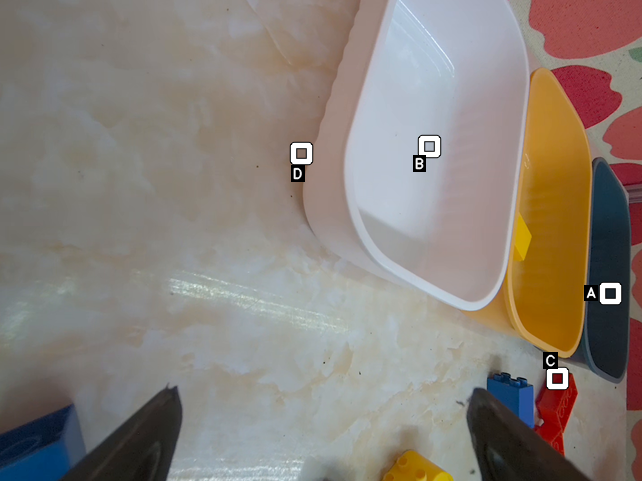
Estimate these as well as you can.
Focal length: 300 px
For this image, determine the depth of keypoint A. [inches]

16.5

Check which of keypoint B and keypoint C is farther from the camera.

keypoint C

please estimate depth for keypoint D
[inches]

8.1

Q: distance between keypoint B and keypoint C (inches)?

13.6

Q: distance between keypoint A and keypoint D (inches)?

19.1

